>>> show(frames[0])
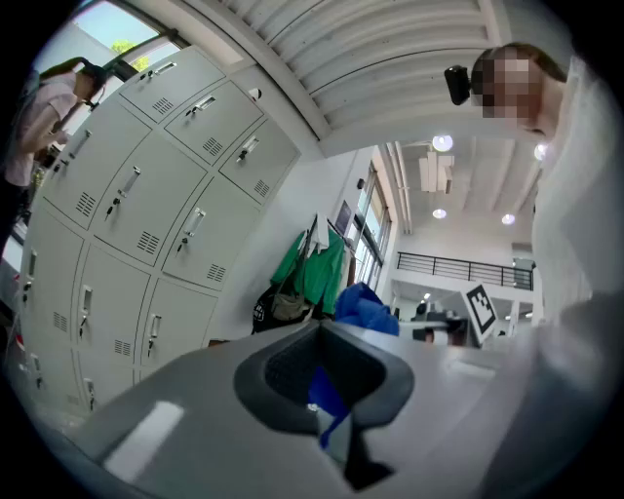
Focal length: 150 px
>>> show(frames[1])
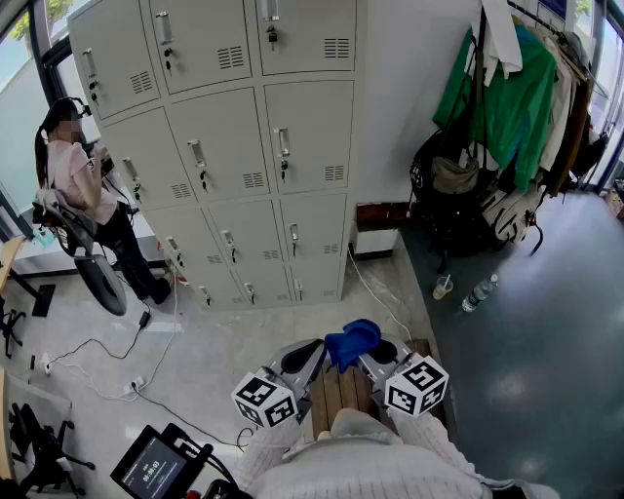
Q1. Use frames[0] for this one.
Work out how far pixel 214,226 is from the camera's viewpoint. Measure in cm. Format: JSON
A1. {"value_cm": 54}

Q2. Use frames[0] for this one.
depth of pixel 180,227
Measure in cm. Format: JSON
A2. {"value_cm": 44}

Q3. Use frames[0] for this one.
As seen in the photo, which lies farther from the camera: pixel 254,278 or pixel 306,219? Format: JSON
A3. {"value": "pixel 306,219"}

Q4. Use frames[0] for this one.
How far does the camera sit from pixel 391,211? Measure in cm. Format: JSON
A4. {"value_cm": 502}

